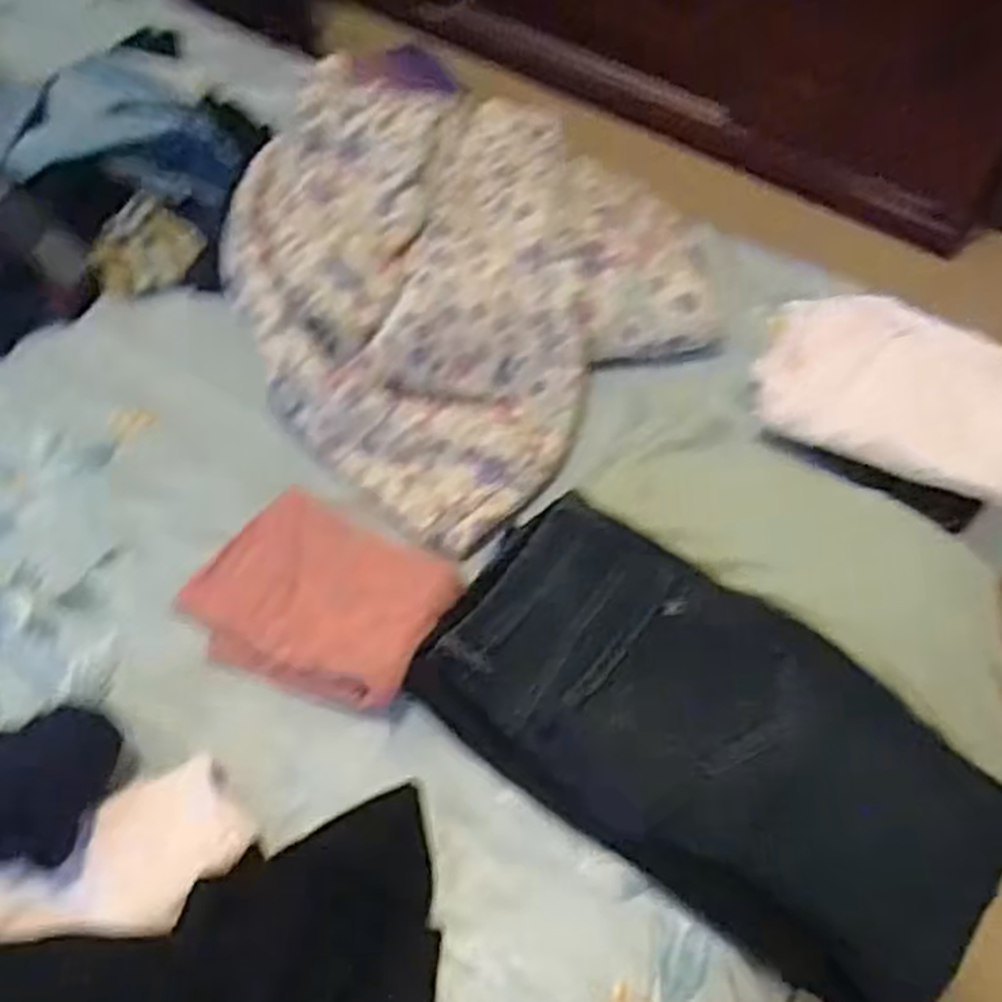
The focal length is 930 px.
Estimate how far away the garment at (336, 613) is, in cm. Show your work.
Edges: (189, 578), (403, 681)
True size: about 23.5 cm
Apparent size = sqrt((403 - 189)^2 + (681 - 578)^2) = 237 px
Depth = focal length * true size / apparent size = 930 * 23.5 / 237 = 92.2 cm
